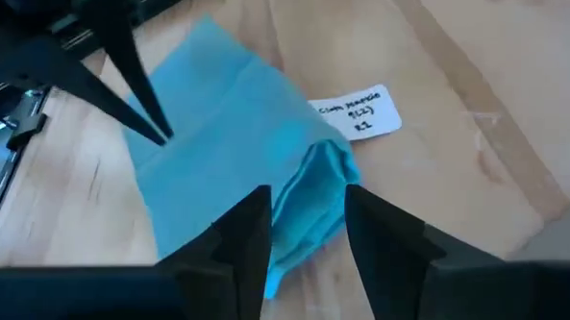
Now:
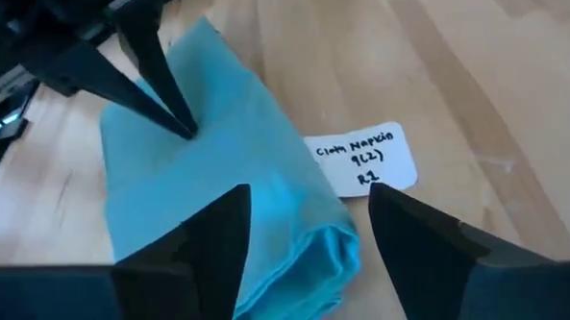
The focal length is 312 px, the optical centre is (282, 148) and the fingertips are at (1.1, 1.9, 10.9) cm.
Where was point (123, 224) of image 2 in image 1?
[160, 194]
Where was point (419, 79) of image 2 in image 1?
[413, 53]
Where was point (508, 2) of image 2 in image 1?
out of view
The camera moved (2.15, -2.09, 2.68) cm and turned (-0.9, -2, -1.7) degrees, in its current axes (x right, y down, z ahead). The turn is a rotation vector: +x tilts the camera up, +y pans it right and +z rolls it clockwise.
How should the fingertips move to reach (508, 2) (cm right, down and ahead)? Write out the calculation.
Same point in image 1: out of view, so can't triangulate
Depth ~ 15.6 cm
Right of the camera ~ 11.5 cm
Down from the camera ~ -7.4 cm
From the fingertips = (right, down, depth) - fingertips = (11.5, -7.4, 15.6) - (1.1, 1.9, 10.9) = (10.4, -9.3, 4.7) cm
Between the fingers? no
